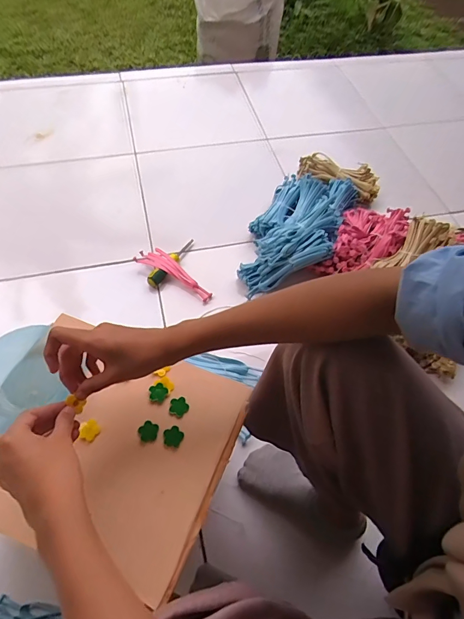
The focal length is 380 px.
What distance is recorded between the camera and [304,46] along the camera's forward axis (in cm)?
172.9

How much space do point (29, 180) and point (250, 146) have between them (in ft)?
3.041

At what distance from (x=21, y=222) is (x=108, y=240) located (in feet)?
1.143

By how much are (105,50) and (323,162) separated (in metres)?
1.408

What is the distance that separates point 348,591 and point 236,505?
0.197m

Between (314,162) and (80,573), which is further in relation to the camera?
(314,162)

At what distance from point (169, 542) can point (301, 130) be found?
5.267 ft

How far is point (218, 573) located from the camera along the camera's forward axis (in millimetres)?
565

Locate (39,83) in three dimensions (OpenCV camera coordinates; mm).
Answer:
(-606, -711, 1202)

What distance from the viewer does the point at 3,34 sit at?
1705 mm

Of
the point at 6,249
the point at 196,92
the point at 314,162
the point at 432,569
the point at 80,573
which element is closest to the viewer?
the point at 80,573

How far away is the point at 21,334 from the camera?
465mm

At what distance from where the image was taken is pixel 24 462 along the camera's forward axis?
0.304 m

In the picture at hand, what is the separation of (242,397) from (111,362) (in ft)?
0.554

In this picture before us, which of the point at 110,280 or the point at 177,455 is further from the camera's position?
the point at 110,280

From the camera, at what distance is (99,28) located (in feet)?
6.001

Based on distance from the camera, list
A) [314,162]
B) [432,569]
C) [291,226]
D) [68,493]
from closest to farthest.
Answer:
[68,493] < [432,569] < [291,226] < [314,162]

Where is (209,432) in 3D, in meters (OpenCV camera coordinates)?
(-0.026, 0.142, 0.444)

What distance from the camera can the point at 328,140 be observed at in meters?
1.109

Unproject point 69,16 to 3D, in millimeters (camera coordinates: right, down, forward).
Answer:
(-790, -1419, 1854)

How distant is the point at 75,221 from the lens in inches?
64.49

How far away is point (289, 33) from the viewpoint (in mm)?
1710

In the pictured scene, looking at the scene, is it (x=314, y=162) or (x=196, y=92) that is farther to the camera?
(x=196, y=92)
